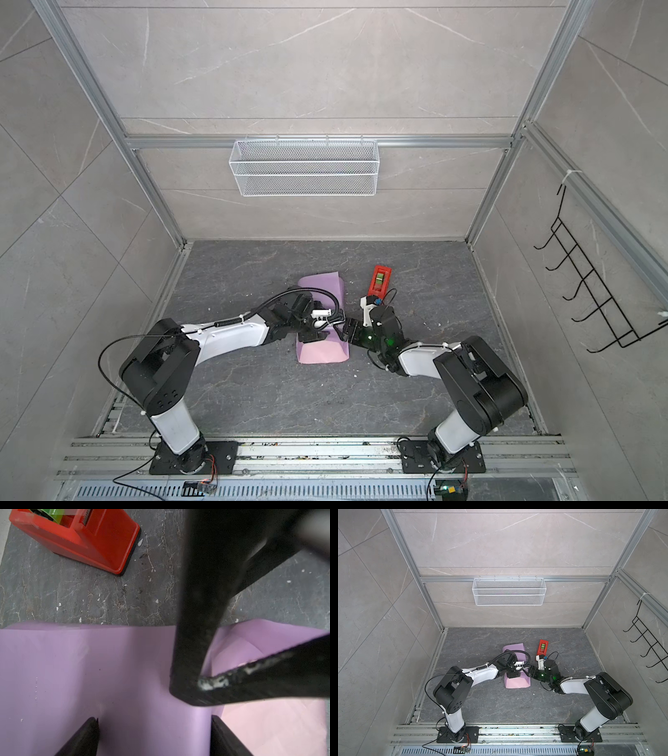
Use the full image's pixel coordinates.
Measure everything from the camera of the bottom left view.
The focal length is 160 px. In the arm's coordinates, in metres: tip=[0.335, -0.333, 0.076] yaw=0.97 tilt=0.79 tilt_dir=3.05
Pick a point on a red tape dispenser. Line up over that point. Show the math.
Red tape dispenser: at (82, 533)
Where the gripper would land: (152, 729)
Gap right in the image ≈ -0.070 m
Gap up in the image ≈ 0.150 m
Image right, in the arm's axes = (cos(yaw), sin(yaw)) = (cos(0.97), sin(0.97)) = (0.565, 0.825)
Image up, in the arm's axes = (-sin(yaw), cos(yaw)) = (-0.825, 0.565)
Move = gap right * image right + gap up * image up = -0.070 * (0.565, 0.825) + 0.150 * (-0.825, 0.565) = (-0.163, 0.027) m
New position = tip + move = (0.335, -0.333) + (-0.163, 0.027) = (0.172, -0.306) m
Distance to move = sqrt((-0.163)^2 + 0.027^2) = 0.165 m
Already lined up (within 0.02 m)? 0.165 >= 0.02, so no
